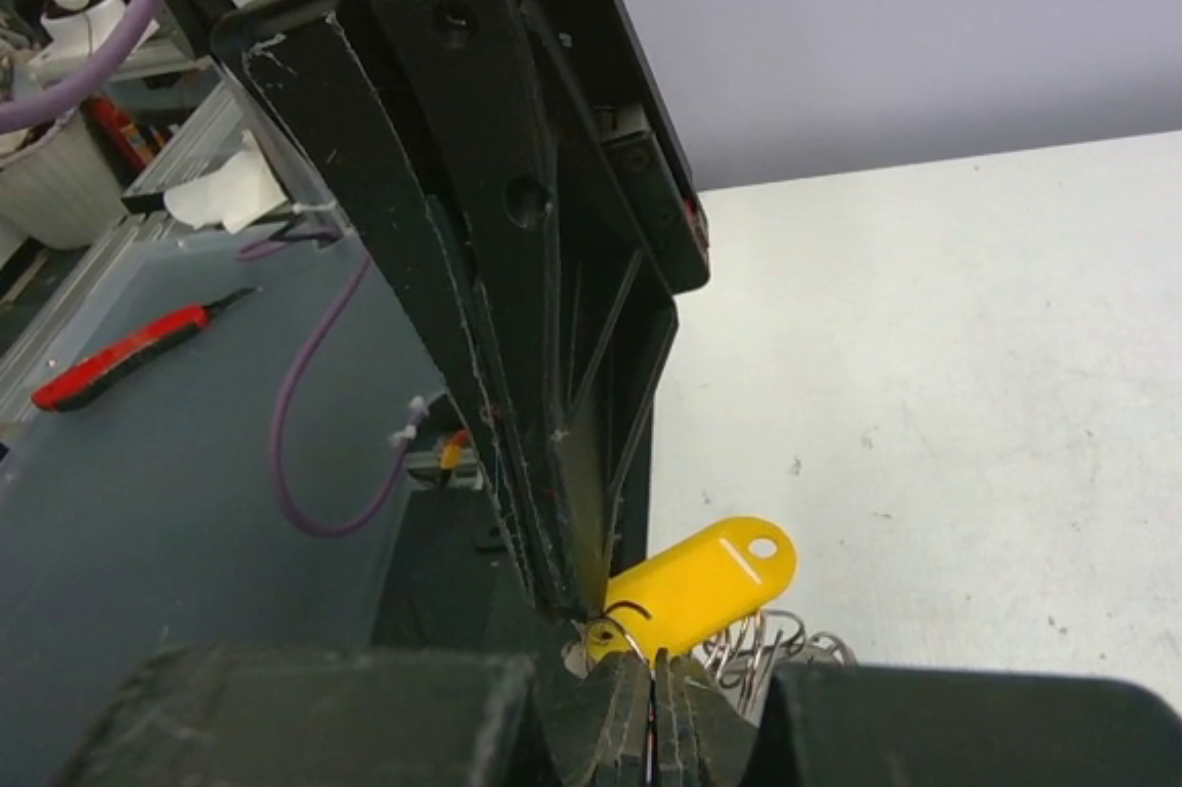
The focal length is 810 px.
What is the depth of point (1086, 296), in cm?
54.7
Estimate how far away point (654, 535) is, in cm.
48.2
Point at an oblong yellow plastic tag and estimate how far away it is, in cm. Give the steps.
Pixel: (722, 574)
Edge pixels: (589, 647), (789, 539)
Apparent size = sqrt((789 - 589)^2 + (647 - 539)^2) = 227 px
Actual size: about 4.6 cm
Distance = focal length * actual size / apparent size = 810 * 4.6 / 227 = 16.4 cm
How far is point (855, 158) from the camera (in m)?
0.74
